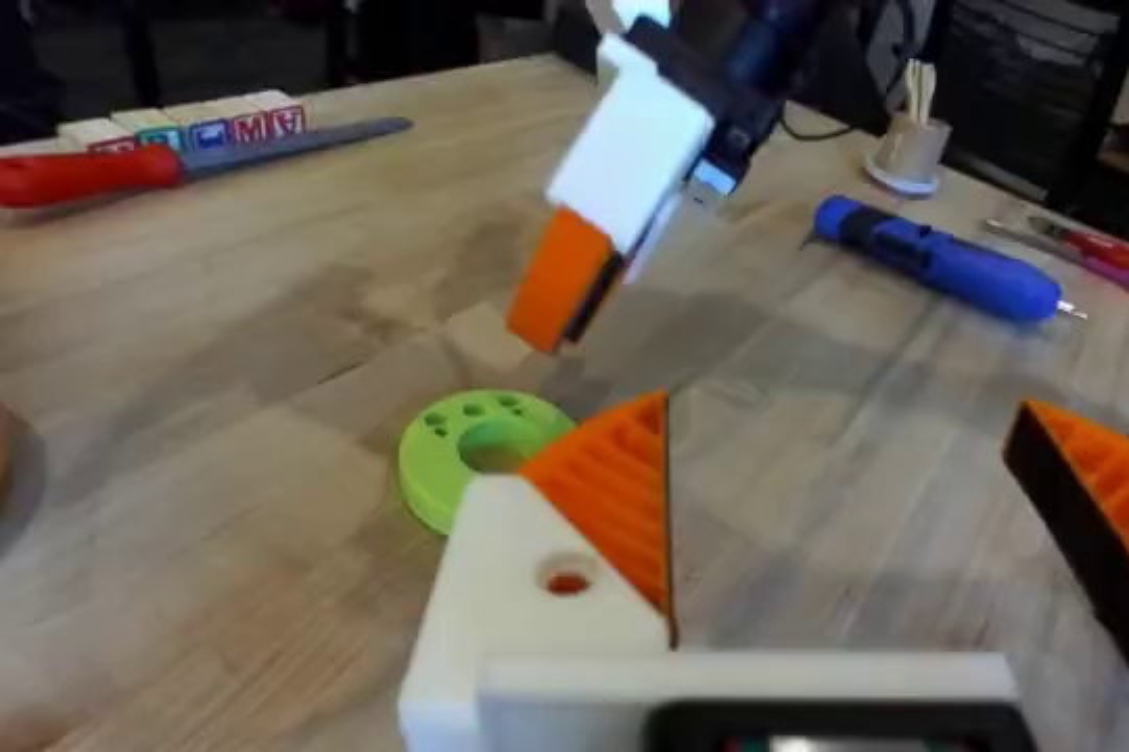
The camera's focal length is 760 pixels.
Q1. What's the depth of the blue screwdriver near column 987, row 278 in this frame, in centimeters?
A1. Roughly 60.4 centimeters.

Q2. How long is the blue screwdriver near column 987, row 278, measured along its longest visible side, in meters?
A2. Roughly 0.249 meters.

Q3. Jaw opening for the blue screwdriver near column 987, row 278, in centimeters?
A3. Roughly 4.3 centimeters.

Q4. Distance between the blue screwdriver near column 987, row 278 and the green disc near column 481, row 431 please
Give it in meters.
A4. Roughly 0.430 meters.

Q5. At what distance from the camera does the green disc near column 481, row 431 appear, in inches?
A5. Roughly 14.7 inches.

